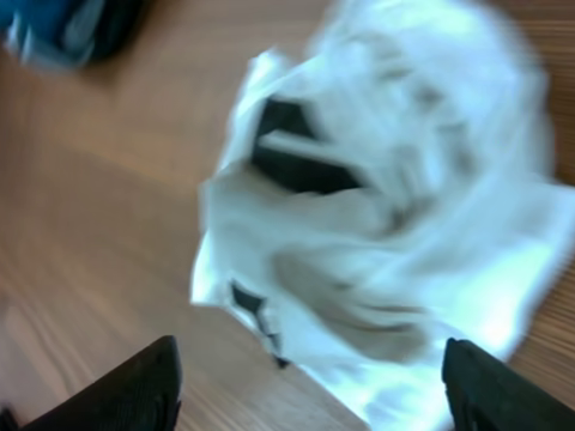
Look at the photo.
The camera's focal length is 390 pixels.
Is the surface at (240, 68) less than 20 centimetres from the camera? Return a boolean.
false
Depth estimate for the surface at (183, 28), please. (Unit: cm)
37.0
The surface at (183, 28) from the surface at (38, 218), distance in cm?
32.0
Which of the surface at (570, 350) and the surface at (38, 218) is the camera farther from?
surface at (38, 218)
Tell me the distance from the viewpoint to the surface at (19, 408). (Unit: cm)
50.0
At what distance from the camera does the surface at (185, 335) appear in cm?
32.7
